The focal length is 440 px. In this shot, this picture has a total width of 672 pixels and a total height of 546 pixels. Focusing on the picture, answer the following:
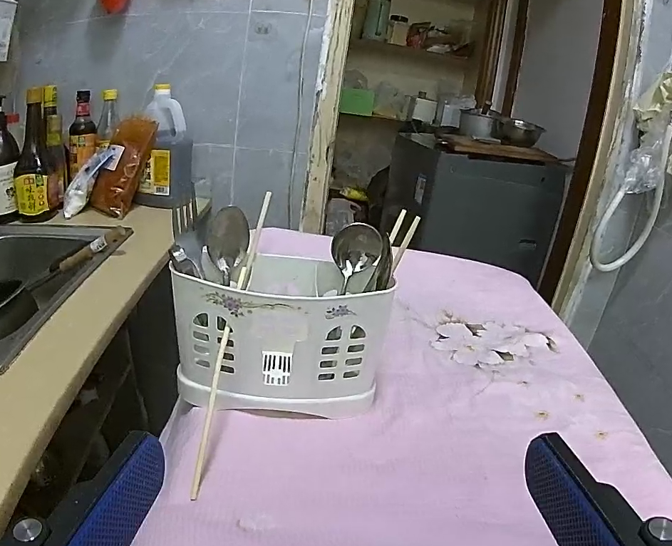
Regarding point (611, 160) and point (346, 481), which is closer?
point (346, 481)

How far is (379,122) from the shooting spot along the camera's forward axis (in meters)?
2.121

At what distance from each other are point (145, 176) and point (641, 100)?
114.8 centimetres

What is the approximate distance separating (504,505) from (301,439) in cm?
17.8

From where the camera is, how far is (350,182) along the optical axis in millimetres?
2176

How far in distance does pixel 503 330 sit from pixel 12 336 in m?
0.631

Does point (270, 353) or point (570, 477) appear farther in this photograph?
point (270, 353)

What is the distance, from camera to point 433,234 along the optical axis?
1.396m

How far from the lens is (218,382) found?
37.2 centimetres

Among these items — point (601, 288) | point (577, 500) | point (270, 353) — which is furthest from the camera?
point (601, 288)

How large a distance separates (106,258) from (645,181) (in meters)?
1.100

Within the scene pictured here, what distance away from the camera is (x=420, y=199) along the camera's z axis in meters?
1.432

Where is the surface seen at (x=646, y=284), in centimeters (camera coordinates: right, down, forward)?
(78.1, 1.0, 90.8)

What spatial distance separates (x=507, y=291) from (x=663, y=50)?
2.831 feet

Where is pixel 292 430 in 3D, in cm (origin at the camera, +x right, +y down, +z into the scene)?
(-3.8, 13.5, 36.0)

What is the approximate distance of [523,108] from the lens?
1.677m

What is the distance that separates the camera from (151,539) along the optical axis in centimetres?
23.3

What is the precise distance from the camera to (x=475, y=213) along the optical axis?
1386mm

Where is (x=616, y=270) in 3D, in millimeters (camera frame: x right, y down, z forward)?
(762, -23, 1026)

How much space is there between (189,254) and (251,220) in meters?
0.619

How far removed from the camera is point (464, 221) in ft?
4.570

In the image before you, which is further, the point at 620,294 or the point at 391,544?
the point at 620,294

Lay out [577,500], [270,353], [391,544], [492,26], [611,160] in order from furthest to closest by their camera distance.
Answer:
[492,26] > [611,160] > [270,353] > [391,544] > [577,500]
